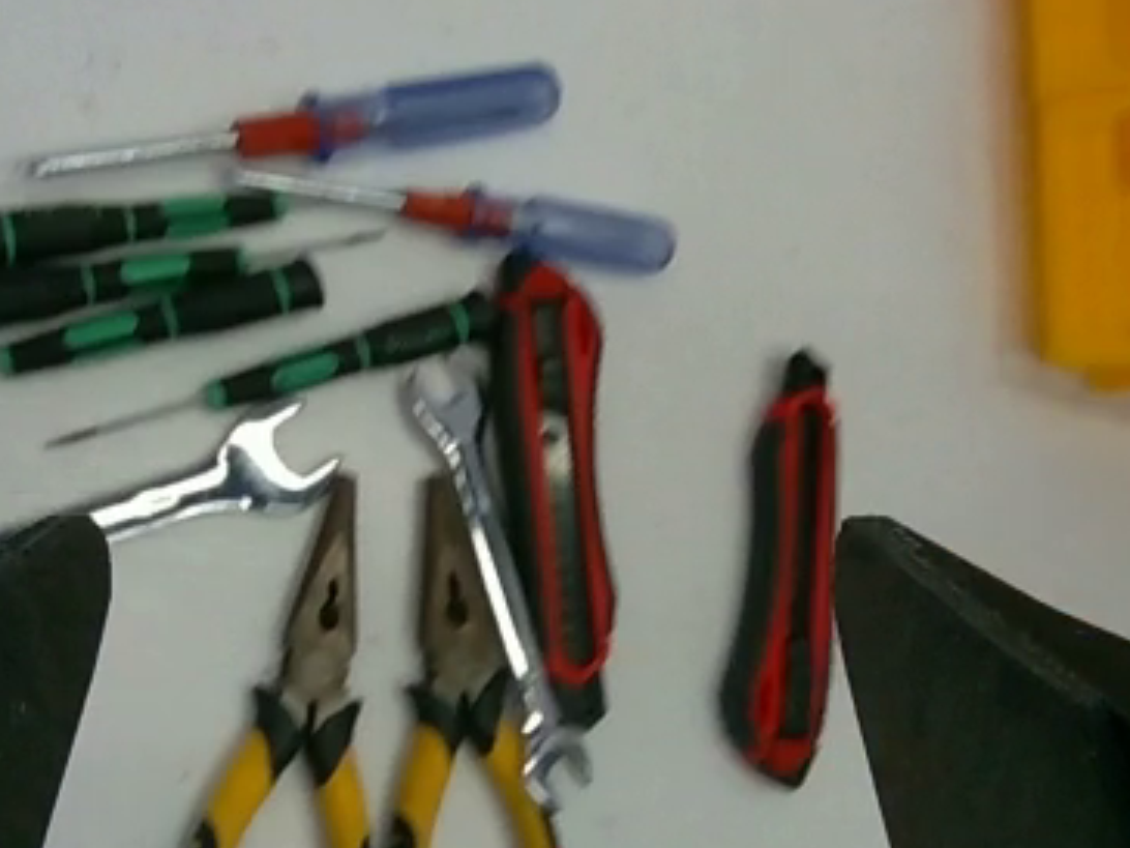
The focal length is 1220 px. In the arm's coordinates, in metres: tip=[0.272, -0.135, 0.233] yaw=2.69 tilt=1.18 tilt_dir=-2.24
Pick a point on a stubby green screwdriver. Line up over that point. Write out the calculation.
Stubby green screwdriver: at (433, 330)
Spot straight below the gripper: (130, 635)
Gap right in the picture ~ 0.086 m
Gap up in the picture ~ 0.098 m
Picture right, in the arm's axes = (cos(yaw), sin(yaw)) = (cos(2.69), sin(2.69)) = (-0.900, 0.436)
Picture up, in the arm's axes = (-sin(yaw), cos(yaw)) = (-0.436, -0.900)
Move = gap right * picture right + gap up * picture up = 0.086 * (-0.900, 0.436) + 0.098 * (-0.436, -0.900) = (-0.120, -0.051) m
Goal = tip + move = (0.272, -0.135) + (-0.120, -0.051) = (0.152, -0.186) m
Length of the move = sqrt((-0.120)**2 + (-0.051)**2) = 0.130 m
Lined up before moving (within 0.02 m)? 0.130 >= 0.02, so no
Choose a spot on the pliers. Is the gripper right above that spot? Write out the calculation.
Pliers: at (308, 715)
Spot straight below the gripper: (130, 635)
Gap right in the picture ~ 0.052 m
Gap up in the picture ~ -0.023 m
Picture right, in the arm's axes = (cos(yaw), sin(yaw)) = (cos(2.69), sin(2.69)) = (-0.900, 0.436)
Picture up, in the arm's axes = (-sin(yaw), cos(yaw)) = (-0.436, -0.900)
Move = gap right * picture right + gap up * picture up = 0.052 * (-0.900, 0.436) + (-0.023) * (-0.436, -0.900) = (-0.037, 0.043) m
Goal = tip + move = (0.272, -0.135) + (-0.037, 0.043) = (0.235, -0.092) m
Length of the move = sqrt((-0.037)**2 + 0.043**2) = 0.057 m
Lined up (within 0.02 m)? 0.057 >= 0.02, so no
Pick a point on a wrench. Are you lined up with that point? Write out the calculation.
Wrench: at (448, 414)
Spot straight below the gripper: (130, 635)
Gap right in the picture ~ 0.096 m
Gap up in the picture ~ 0.074 m
Picture right, in the arm's axes = (cos(yaw), sin(yaw)) = (cos(2.69), sin(2.69)) = (-0.900, 0.436)
Picture up, in the arm's axes = (-sin(yaw), cos(yaw)) = (-0.436, -0.900)
Move = gap right * picture right + gap up * picture up = 0.096 * (-0.900, 0.436) + 0.074 * (-0.436, -0.900) = (-0.119, -0.025) m
Goal = tip + move = (0.272, -0.135) + (-0.119, -0.025) = (0.153, -0.160) m
Length of the move = sqrt((-0.119)**2 + (-0.025)**2) = 0.122 m
Lined up (within 0.02 m)? 0.122 >= 0.02, so no
